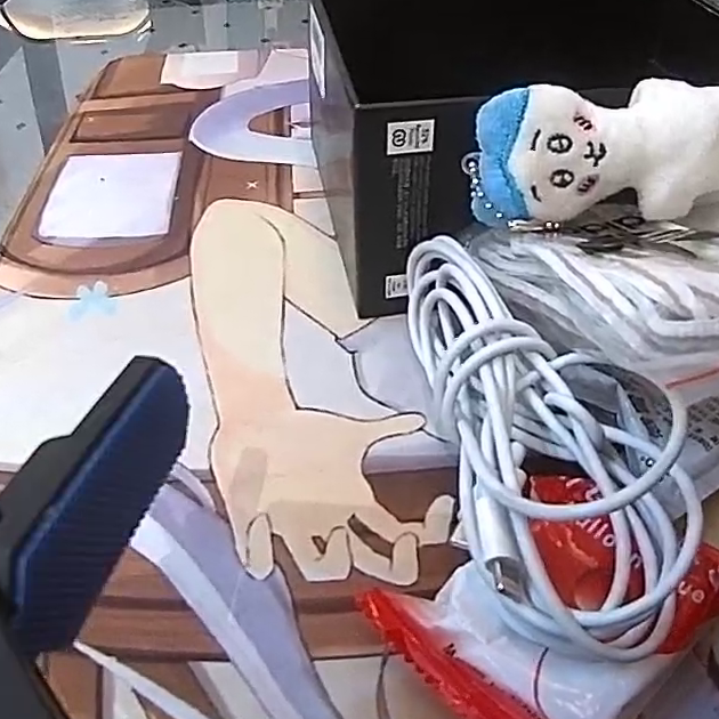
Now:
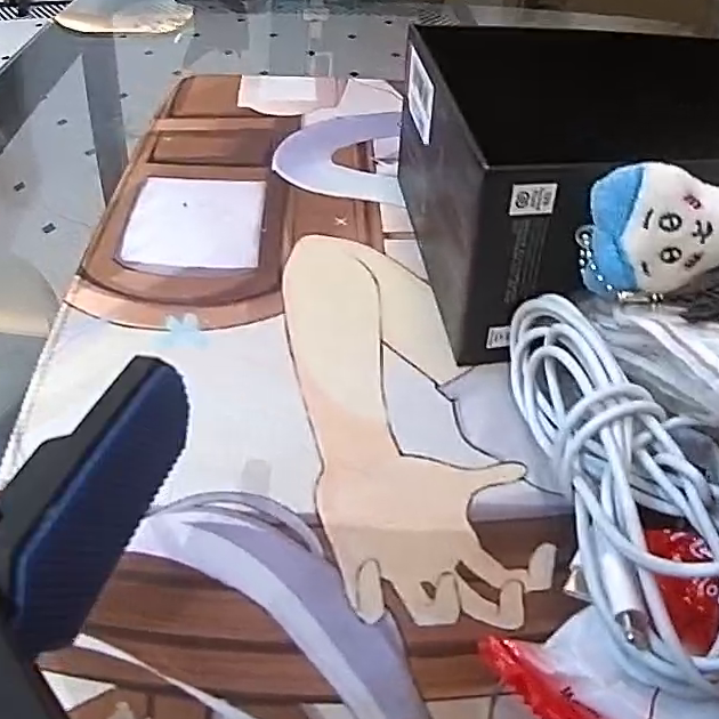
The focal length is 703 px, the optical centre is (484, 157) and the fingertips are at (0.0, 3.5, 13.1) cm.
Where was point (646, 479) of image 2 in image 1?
[534, 421]
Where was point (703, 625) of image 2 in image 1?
[597, 578]
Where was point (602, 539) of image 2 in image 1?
[477, 483]
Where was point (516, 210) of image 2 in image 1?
[394, 149]
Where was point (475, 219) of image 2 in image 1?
[354, 163]
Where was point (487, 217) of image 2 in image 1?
[364, 159]
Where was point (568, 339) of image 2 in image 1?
[455, 279]
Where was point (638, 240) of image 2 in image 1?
[525, 162]
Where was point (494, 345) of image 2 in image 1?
[394, 294]
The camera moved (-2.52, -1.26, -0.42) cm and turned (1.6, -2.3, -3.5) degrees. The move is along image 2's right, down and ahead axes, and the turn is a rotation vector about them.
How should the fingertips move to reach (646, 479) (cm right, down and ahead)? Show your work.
Match in image 1: (534, 421)
Lens distortion: too large to triangulate
Depth ≈ 15.4 cm
Right of the camera ≈ 3.9 cm
Down from the camera ≈ 7.8 cm
Offset = (right, down, depth) - fingertips = (3.9, 7.8, 15.4) - (0.0, 3.5, 13.1) = (3.9, 4.3, 2.3) cm
Would closing now pinch that exact spot? no
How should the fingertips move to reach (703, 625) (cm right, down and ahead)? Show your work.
Match in image 1: (597, 578)
Lens distortion: too large to triangulate
Depth ≈ 11.9 cm
Right of the camera ≈ 4.6 cm
Down from the camera ≈ 9.9 cm
Offset = (right, down, depth) - fingertips = (4.6, 9.9, 11.9) - (0.0, 3.5, 13.1) = (4.6, 6.4, -1.2) cm
Would closing now pinch that exact spot? no
